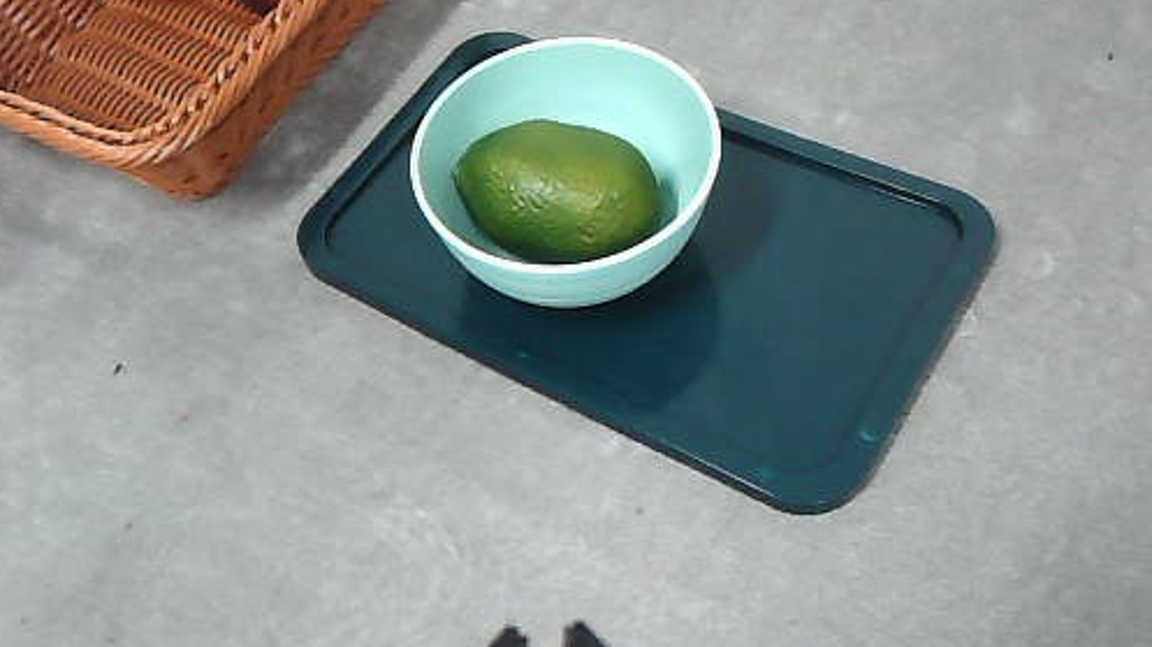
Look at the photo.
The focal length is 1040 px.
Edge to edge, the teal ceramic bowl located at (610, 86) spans 4.6 inches.
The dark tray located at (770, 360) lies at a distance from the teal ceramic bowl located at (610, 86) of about 5.2 inches.
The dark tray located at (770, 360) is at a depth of 16.2 inches.
